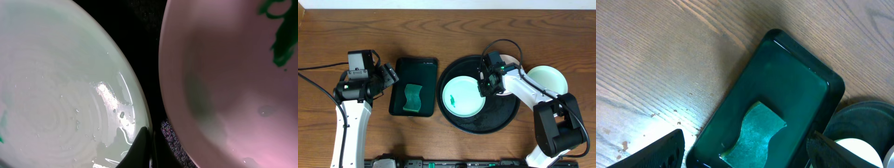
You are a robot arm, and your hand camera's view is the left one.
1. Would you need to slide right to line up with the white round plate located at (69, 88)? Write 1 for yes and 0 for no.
0
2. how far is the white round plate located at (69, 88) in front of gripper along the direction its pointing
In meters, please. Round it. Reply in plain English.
The approach-axis offset between the TCP and the white round plate located at (69, 88) is 0.02 m.
